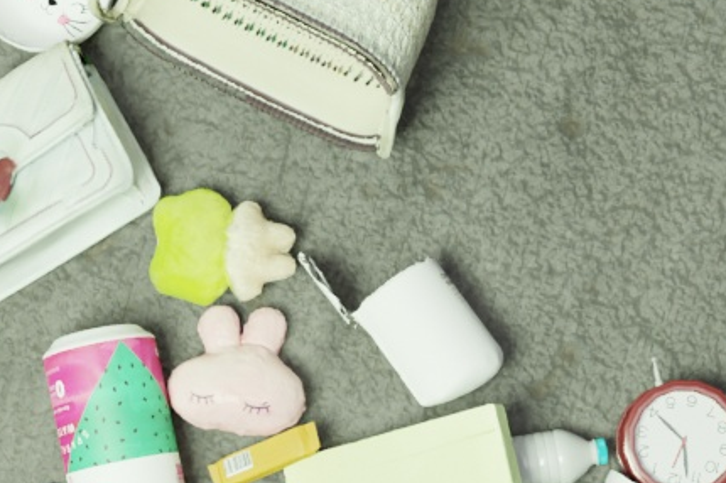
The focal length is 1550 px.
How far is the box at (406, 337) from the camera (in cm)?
118.2
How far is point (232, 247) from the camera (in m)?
1.19
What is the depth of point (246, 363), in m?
1.19
